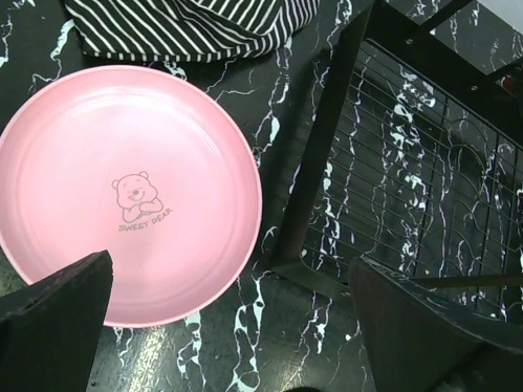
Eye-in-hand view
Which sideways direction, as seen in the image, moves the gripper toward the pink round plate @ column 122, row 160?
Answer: left
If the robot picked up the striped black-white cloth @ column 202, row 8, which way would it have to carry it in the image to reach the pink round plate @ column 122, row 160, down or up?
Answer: down
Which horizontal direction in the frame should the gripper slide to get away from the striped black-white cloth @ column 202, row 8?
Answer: right
